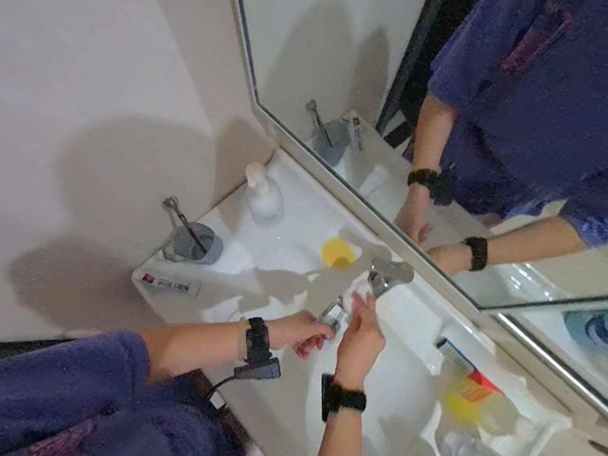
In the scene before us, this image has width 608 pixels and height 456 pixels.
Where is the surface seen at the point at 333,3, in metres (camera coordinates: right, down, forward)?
(0.052, -0.403, 0.468)

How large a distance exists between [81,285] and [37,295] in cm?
6.2

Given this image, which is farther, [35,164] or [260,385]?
[260,385]

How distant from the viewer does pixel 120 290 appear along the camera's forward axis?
0.567 meters

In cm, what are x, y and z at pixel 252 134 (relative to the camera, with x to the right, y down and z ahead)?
(-10.9, -19.8, 55.1)

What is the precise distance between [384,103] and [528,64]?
20.34 inches

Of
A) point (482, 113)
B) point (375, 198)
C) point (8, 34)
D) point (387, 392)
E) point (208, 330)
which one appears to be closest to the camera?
point (8, 34)

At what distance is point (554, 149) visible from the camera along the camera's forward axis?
0.434 meters

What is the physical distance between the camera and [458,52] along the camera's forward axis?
46.0 centimetres

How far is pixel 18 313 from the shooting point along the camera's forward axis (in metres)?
0.436

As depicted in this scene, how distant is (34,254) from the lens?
0.400m

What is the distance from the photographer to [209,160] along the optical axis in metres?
0.531

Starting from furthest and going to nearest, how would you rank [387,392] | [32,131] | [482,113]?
[387,392] > [482,113] > [32,131]

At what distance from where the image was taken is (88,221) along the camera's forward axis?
43.1 cm

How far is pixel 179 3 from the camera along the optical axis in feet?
1.016

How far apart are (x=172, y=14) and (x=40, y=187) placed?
0.273 metres

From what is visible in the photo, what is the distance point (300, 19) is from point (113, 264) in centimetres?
57.8

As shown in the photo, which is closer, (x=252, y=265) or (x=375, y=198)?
(x=252, y=265)

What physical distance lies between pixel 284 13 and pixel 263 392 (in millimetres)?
934

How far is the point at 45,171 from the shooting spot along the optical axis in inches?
12.66

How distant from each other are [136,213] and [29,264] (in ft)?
0.535

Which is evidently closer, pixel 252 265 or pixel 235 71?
pixel 235 71

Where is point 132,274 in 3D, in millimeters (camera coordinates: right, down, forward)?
(-376, 101, 570)
